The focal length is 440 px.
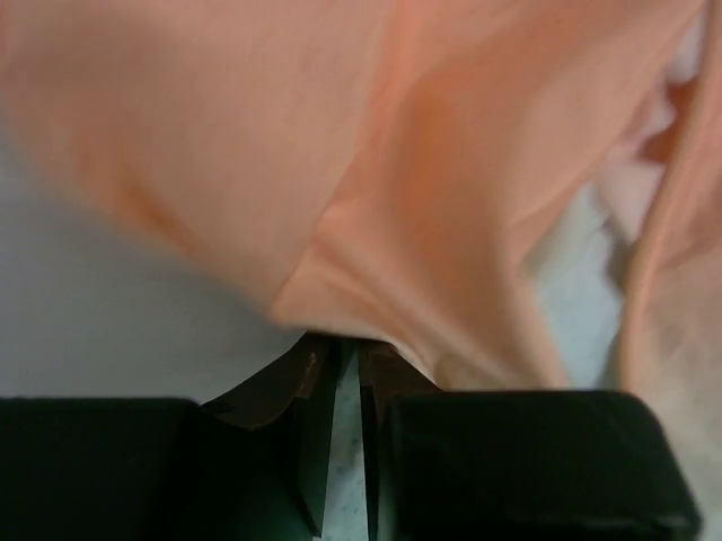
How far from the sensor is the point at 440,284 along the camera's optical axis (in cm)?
16.4

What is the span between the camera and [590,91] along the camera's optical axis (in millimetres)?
183

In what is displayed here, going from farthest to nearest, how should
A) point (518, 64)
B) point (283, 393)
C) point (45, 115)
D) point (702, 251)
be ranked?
1. point (702, 251)
2. point (518, 64)
3. point (45, 115)
4. point (283, 393)

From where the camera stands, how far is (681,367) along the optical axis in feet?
0.680

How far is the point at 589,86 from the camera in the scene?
0.183 m

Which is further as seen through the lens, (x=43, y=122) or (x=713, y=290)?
(x=713, y=290)

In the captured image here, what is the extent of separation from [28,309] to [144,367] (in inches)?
1.42

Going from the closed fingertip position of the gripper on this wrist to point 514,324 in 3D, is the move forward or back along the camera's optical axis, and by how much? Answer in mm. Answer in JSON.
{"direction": "forward", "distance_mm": 23}

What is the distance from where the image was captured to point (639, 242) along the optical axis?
19.3cm

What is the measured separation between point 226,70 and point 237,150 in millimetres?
24

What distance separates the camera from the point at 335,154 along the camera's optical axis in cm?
15.0

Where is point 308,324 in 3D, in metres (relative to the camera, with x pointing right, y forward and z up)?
(-0.014, 0.141, -0.017)

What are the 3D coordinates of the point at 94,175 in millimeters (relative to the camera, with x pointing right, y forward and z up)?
(-74, 130, 27)

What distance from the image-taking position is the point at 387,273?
0.157 metres

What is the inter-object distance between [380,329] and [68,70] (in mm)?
114

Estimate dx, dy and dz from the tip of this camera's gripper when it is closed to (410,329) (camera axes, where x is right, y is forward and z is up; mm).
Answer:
(25, 9, -5)

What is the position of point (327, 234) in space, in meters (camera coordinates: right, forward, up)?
(-0.009, 0.152, 0.011)

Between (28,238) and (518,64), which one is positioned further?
(518,64)

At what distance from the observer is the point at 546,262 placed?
0.182 metres

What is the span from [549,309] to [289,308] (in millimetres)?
108

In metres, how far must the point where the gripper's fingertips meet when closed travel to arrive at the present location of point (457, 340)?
0.048

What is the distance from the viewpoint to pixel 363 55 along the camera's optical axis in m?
0.149

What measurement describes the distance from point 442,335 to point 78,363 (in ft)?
0.388

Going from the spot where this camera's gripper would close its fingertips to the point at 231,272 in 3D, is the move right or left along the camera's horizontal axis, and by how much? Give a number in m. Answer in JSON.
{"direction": "left", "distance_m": 0.032}

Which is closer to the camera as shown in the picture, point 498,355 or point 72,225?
point 72,225

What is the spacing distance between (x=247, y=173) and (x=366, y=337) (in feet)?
0.203

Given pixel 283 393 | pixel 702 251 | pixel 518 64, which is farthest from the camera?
pixel 702 251
